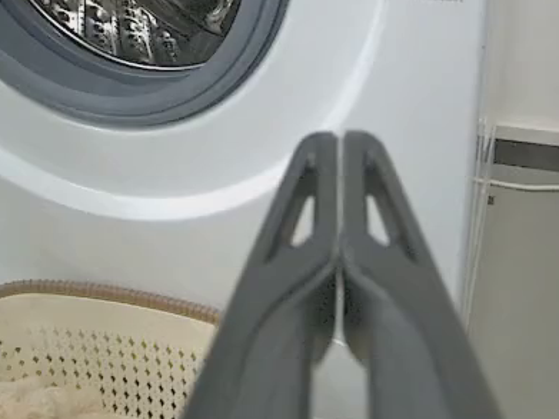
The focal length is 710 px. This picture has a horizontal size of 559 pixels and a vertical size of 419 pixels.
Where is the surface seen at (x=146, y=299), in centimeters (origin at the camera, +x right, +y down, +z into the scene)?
(-11.9, 7.9, 65.8)

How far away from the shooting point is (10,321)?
0.688 meters

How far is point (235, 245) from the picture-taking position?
1.924 ft

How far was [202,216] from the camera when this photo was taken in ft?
1.915

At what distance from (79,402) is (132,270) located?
0.128 m

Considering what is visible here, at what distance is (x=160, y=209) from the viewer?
606mm

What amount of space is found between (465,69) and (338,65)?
92mm

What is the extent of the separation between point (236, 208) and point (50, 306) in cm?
23.4

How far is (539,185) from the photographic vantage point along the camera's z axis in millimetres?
1025

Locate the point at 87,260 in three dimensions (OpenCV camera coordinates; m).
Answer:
(-0.175, 0.045, 0.668)

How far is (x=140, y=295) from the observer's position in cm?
66.4

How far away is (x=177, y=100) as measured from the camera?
549 mm

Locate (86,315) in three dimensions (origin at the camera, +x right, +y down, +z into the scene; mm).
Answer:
(-178, 95, 682)

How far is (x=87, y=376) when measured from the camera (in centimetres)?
72.1

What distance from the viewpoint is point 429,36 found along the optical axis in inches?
16.73
